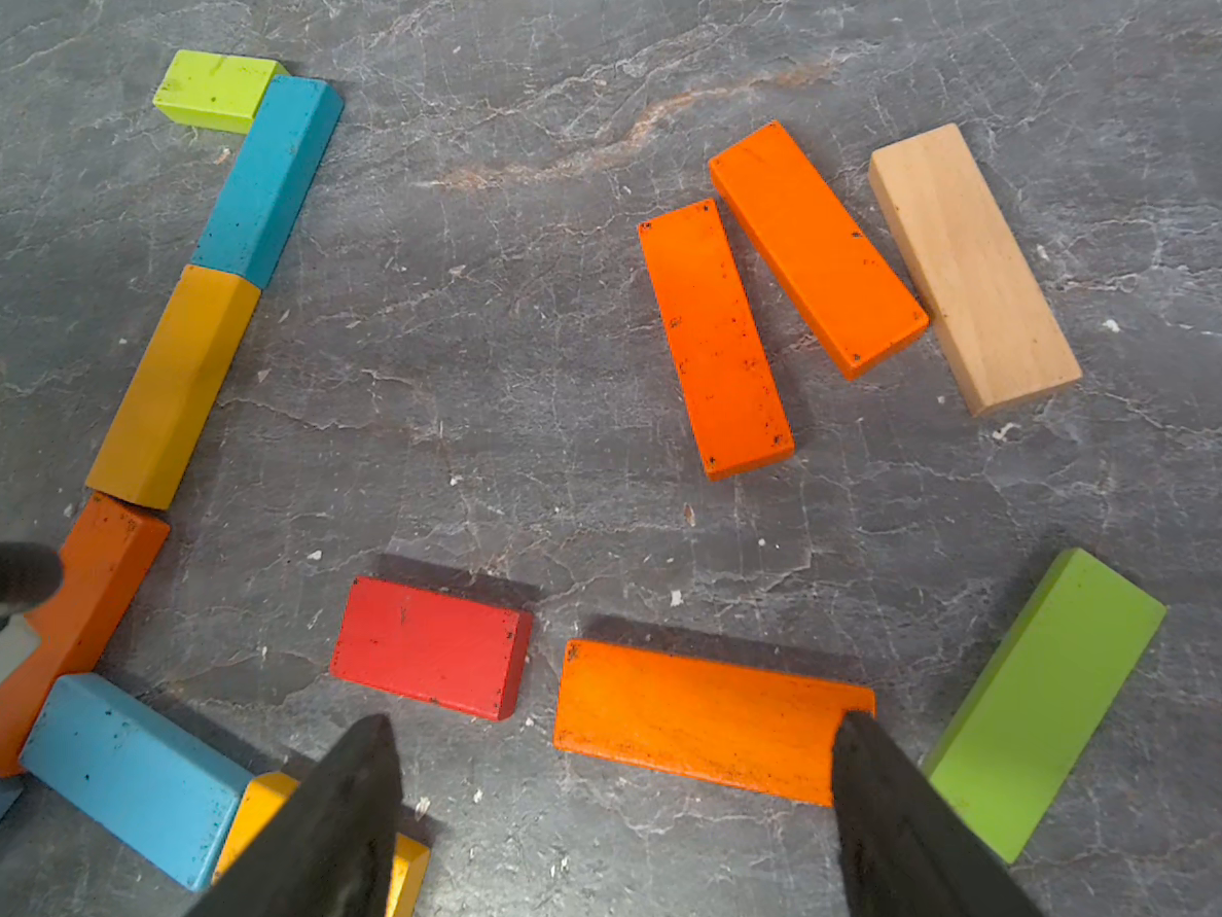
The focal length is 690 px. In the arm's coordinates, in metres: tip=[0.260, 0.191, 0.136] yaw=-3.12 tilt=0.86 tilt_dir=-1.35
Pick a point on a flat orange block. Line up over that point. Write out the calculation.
Flat orange block: pixel (705, 734)
Spot straight below the gripper: (705, 719)
Gap right in the image: about -0.001 m
Gap up in the image: about -0.004 m
Image right, in the arm's axes = (cos(yaw), sin(yaw)) = (cos(-3.12), sin(-3.12)) = (-1.000, -0.022)
Image up, in the arm's axes = (-sin(yaw), cos(yaw)) = (0.022, -1.000)
Move = gap right * image right + gap up * image up = -0.001 * (-1.000, -0.022) + (-0.004) * (0.022, -1.000) = (0.001, 0.004) m
Target = tip + move = (0.260, 0.191) + (0.001, 0.004) = (0.261, 0.195) m
Length of the move = sqrt(0.001^2 + 0.004^2) = 0.004 m
Lined up before moving (within 0.02 m)? 0.004 < 0.02, so yes
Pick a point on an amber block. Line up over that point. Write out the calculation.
Amber block: pixel (173, 387)
Spot straight below the gripper: (705, 719)
Gap right in the image: about -0.207 m
Gap up in the image: about 0.107 m
Image right, in the arm's axes = (cos(yaw), sin(yaw)) = (cos(-3.12), sin(-3.12)) = (-1.000, -0.022)
Image up, in the arm's axes = (-sin(yaw), cos(yaw)) = (0.022, -1.000)
Move = gap right * image right + gap up * image up = -0.207 * (-1.000, -0.022) + 0.107 * (0.022, -1.000) = (0.209, -0.102) m
Target = tip + move = (0.260, 0.191) + (0.209, -0.102) = (0.469, 0.089) m
Length of the move = sqrt(0.209^2 + (-0.102)^2) = 0.233 m
Lined up before moving (within 0.02 m)? 0.233 >= 0.02, so no
